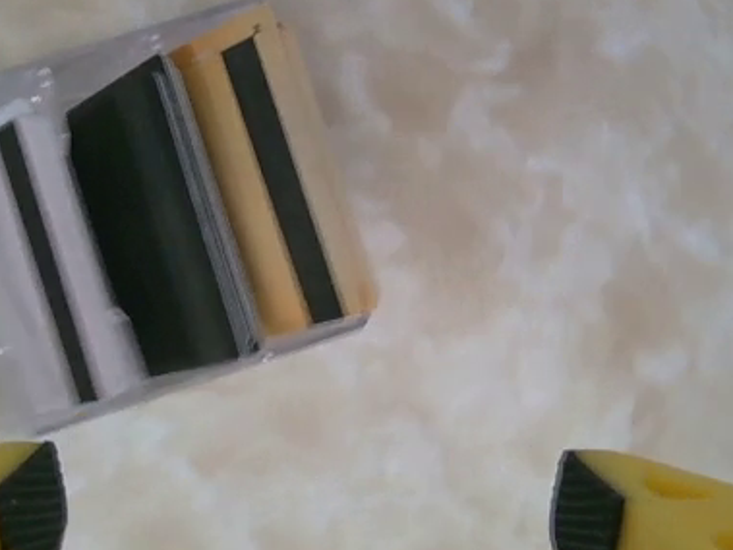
Input: how far apart the surface at (x=84, y=233) and the surface at (x=238, y=430)
Answer in meters.
Output: approximately 0.097 m
Input: In this image, is the surface at (x=233, y=306) over 0.3 m away from the camera? (Y/N)
Output: N
Input: What's the as-the-crow-flies distance from the surface at (x=219, y=529) to the surface at (x=724, y=320)? Answer in meters.
Output: approximately 0.228 m
Input: how far is it the surface at (x=18, y=183) to the surface at (x=381, y=324)
Answer in meters.
Output: approximately 0.140 m
